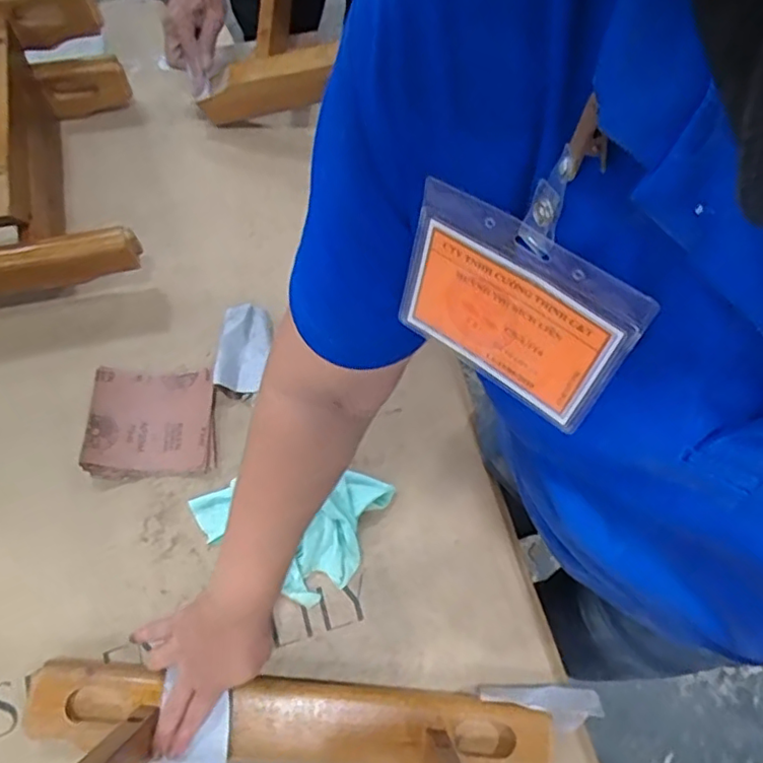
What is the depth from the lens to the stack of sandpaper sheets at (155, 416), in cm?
67.3
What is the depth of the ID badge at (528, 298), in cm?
25.6
